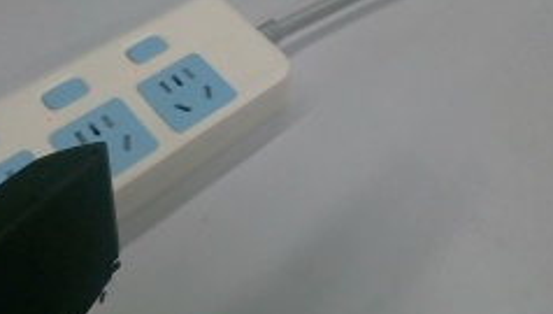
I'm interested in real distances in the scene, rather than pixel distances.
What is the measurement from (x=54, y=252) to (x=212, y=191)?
17.1 cm

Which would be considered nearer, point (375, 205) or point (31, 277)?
point (31, 277)

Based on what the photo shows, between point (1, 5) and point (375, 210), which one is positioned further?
point (1, 5)

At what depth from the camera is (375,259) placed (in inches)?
9.16

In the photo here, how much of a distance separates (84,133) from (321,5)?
0.527 feet

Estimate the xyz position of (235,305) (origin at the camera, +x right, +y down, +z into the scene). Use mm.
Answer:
(-17, 63, 221)

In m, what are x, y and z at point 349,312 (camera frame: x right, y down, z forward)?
(0.032, 0.067, 0.221)

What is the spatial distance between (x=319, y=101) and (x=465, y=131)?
82mm

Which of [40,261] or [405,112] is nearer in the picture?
[40,261]

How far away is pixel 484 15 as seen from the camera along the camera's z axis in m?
0.311

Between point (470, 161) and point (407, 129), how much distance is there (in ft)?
0.121

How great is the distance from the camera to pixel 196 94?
23.2cm

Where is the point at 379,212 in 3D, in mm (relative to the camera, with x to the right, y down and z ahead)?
(50, 27, 244)

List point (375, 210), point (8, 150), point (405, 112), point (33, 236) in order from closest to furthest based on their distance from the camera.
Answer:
1. point (33, 236)
2. point (8, 150)
3. point (375, 210)
4. point (405, 112)

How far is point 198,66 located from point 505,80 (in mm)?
178

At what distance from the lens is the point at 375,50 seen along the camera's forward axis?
0.292 meters

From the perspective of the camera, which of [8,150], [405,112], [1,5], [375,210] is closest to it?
[8,150]

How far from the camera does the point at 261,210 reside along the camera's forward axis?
0.794 ft

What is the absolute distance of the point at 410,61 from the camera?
11.41 inches

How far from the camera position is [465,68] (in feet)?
0.950

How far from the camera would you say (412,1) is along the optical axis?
31.4 centimetres

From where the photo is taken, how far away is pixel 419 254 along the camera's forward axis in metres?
0.234

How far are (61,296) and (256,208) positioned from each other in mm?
168
